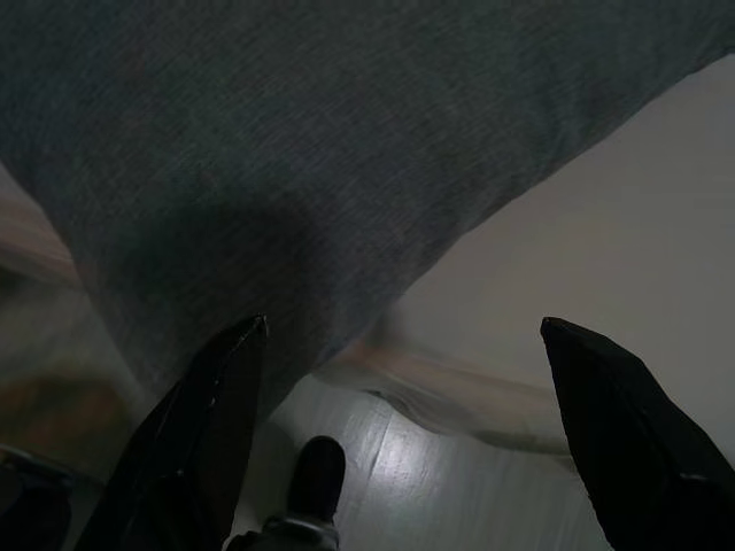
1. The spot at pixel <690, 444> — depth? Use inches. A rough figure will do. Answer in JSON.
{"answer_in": 3}
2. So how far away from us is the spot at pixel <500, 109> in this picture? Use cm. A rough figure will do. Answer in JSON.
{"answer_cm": 15}
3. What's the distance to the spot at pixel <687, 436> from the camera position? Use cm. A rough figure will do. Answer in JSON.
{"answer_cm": 7}
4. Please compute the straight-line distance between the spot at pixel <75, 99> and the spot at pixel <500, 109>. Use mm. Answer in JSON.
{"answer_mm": 138}
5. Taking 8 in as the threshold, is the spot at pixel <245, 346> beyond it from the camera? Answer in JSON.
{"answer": false}
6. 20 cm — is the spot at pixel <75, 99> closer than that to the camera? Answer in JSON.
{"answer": true}
